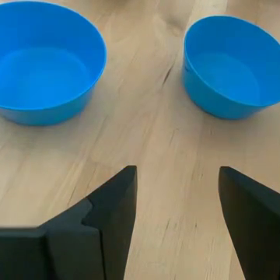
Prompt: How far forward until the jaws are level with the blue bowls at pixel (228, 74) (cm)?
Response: 22.6 cm

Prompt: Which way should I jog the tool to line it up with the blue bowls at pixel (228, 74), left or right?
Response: right

